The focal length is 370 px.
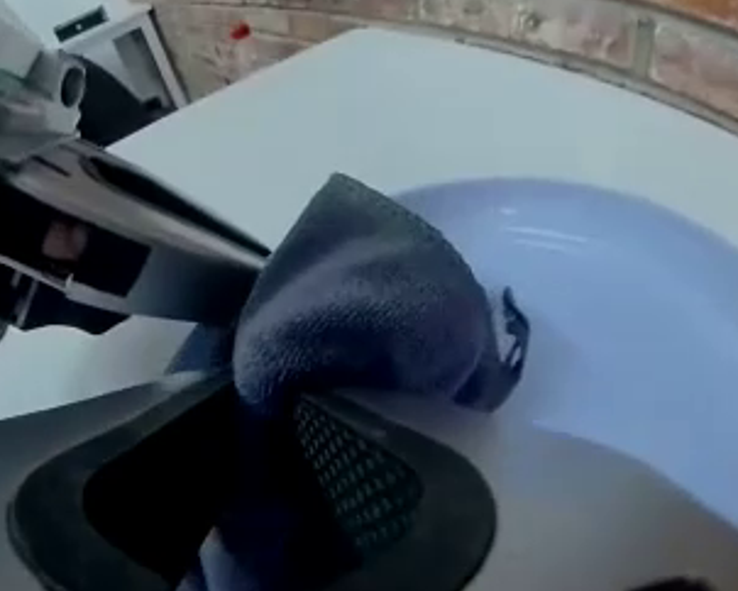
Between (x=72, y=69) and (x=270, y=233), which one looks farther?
(x=270, y=233)

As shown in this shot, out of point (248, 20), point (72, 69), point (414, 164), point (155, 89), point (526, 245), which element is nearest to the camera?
point (72, 69)

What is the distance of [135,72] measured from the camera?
1.50m

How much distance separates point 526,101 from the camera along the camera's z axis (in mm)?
280

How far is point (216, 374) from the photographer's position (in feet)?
0.33

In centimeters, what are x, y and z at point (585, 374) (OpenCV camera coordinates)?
(9.0, 3.6, 15.7)

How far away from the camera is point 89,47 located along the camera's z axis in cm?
100.7

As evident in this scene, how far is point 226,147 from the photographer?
28.5 centimetres

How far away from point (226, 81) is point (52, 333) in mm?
1055

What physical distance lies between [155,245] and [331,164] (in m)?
0.19

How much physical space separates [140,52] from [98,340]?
197.3 centimetres

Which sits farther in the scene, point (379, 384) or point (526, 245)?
point (526, 245)

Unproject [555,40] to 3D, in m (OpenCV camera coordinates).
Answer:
(0.182, -0.210, 0.279)

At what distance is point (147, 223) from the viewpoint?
0.329 feet

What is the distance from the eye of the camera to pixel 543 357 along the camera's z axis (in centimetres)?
16.3

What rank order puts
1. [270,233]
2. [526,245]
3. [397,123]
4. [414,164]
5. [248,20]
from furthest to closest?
[248,20], [397,123], [414,164], [270,233], [526,245]

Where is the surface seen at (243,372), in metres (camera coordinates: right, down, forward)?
(-0.034, 0.022, 0.100)

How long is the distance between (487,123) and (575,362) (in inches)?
7.61

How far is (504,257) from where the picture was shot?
0.17 meters

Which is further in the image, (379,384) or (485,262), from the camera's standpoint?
(485,262)

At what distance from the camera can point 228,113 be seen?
320 millimetres

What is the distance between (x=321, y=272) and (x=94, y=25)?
1826 millimetres

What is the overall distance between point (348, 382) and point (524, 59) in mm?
358
